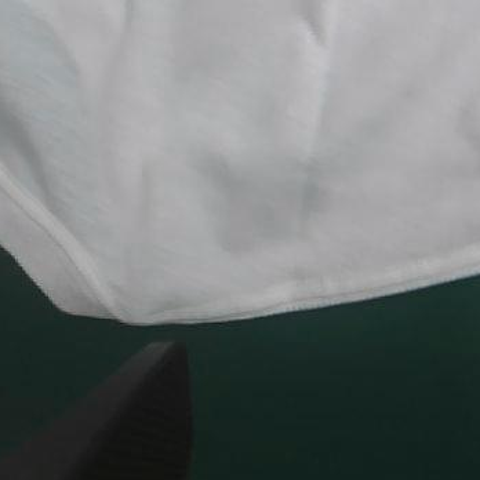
Question: What is the Euclidean distance from the gripper fingertips to the T-shirt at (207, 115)?
Answer: roughly 13.8 cm

